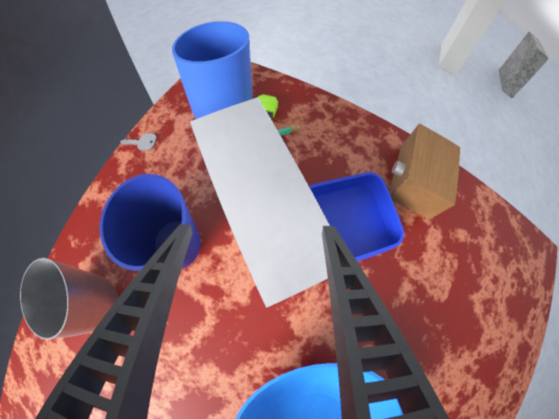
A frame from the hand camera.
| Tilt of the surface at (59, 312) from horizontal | 86 degrees |
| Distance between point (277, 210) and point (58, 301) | 9.8 inches |
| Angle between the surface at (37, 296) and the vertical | 2 degrees |
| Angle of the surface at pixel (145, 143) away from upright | 89 degrees |
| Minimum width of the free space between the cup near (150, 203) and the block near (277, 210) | 1.0 inches |
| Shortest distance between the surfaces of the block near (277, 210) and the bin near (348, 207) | 0.3 inches |
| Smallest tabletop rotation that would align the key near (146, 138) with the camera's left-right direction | 6 degrees |
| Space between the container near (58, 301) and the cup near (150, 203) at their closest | 1.8 inches |
